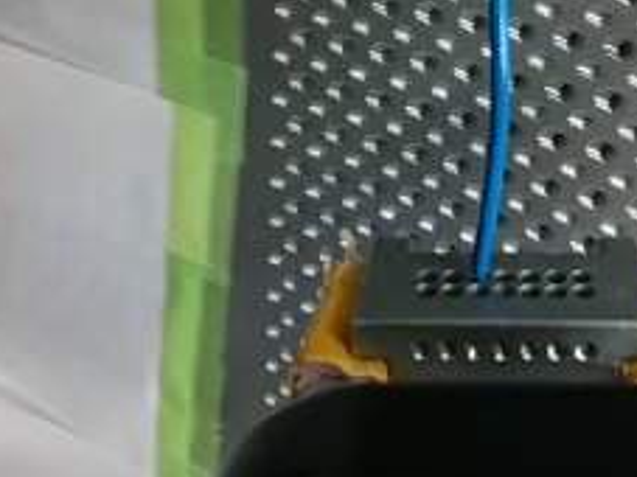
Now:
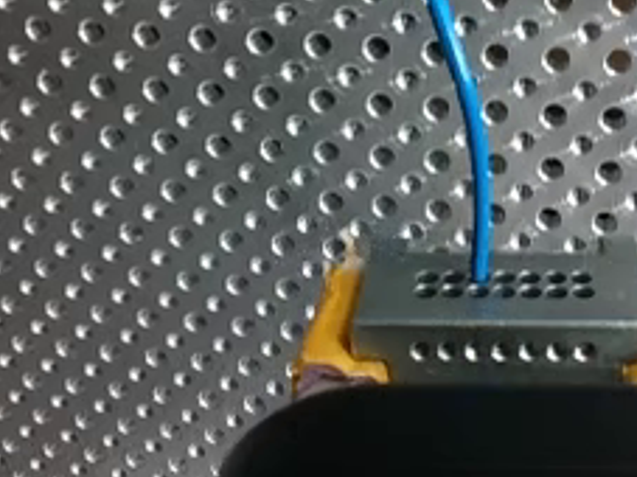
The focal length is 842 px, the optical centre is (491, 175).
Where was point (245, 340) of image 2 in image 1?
out of view
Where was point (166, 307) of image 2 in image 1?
out of view
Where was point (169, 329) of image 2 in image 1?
out of view
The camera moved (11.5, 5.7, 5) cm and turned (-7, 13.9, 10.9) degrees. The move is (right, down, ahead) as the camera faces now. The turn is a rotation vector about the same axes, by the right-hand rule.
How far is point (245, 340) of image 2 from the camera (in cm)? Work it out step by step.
Match in image 1: out of view, so can't triangulate
Estimated depth ≈ 34.5 cm
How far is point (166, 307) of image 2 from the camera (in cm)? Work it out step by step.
Match in image 1: out of view, so can't triangulate
Estimated depth ≈ 34.3 cm
